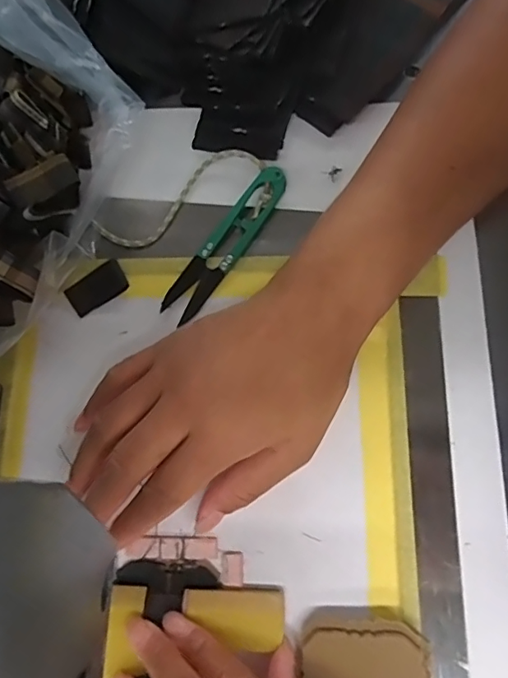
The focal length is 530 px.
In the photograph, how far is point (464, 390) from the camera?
280 mm

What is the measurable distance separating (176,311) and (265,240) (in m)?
0.067

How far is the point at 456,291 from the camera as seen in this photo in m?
0.293

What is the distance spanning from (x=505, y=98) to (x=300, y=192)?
0.115m

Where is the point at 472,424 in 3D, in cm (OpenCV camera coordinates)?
(11.3, 4.5, 27.5)

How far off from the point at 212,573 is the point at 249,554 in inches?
0.81

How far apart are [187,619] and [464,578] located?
134 mm

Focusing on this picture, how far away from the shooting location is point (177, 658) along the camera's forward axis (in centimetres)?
23.3

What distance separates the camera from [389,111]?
0.326 meters

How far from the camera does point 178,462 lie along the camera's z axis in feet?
0.764

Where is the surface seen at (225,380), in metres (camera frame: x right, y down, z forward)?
(-0.013, 0.019, 0.240)

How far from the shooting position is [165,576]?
0.265m

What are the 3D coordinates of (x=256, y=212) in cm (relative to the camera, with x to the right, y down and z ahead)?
(0.1, -7.4, 30.9)

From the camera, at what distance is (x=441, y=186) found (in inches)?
9.92

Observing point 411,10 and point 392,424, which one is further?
point 411,10

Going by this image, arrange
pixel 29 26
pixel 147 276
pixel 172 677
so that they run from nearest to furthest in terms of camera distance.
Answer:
pixel 172 677
pixel 29 26
pixel 147 276

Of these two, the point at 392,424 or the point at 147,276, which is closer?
the point at 392,424

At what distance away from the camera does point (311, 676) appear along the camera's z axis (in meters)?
0.239

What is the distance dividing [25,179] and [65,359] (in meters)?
0.099

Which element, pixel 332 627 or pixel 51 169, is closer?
pixel 332 627

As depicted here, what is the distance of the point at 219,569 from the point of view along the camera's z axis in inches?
10.46

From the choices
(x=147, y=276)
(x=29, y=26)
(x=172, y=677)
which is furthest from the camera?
(x=147, y=276)

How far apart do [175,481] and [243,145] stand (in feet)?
0.662
